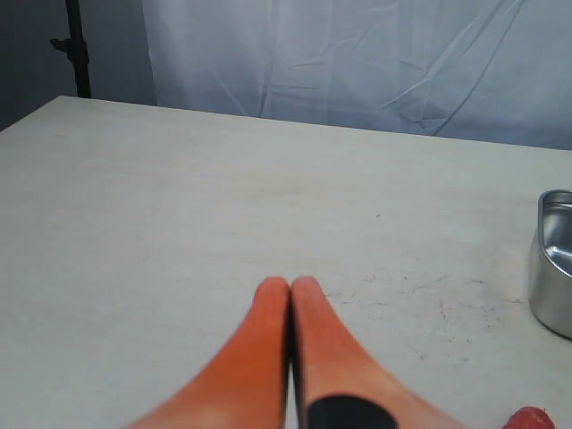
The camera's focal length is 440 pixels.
Query: Depth reading at pixel (385, 106)? Round it.
Result: 72 centimeters
Query: Say the depth of pixel (334, 390). Round it.
Result: 7 centimeters
Query: distance camera pixel (317, 52)
Round it.
Result: 69 centimeters
Query: For this photo, is pixel (213, 79) or pixel (387, 406) closer to the camera?
Result: pixel (387, 406)
Query: Checking: how far is pixel (194, 397) from my camera right now? Round it.
Result: 7 centimeters
Query: distance from camera to pixel (190, 136)? Round it.
Result: 61 centimeters
